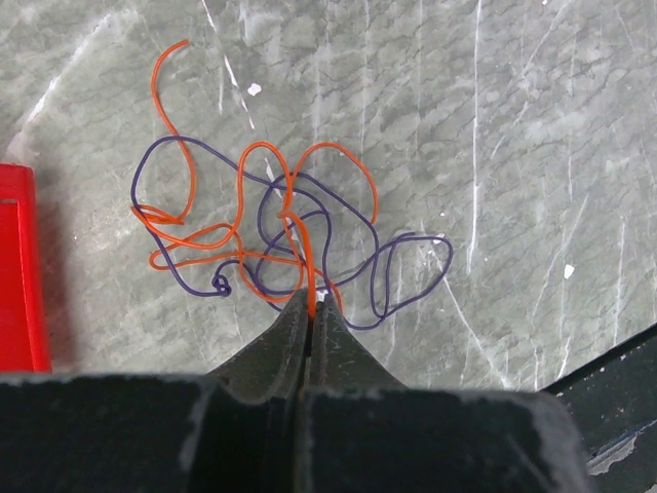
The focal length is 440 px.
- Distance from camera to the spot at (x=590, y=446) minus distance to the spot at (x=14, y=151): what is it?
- 0.108 m
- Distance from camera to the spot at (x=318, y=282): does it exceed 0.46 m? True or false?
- false
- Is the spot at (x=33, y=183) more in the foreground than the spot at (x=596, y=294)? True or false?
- true
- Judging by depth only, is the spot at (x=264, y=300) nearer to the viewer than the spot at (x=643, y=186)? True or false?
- true
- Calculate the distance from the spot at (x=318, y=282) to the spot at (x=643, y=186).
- 0.254 m
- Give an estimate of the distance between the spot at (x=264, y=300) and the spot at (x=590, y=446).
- 0.273 m
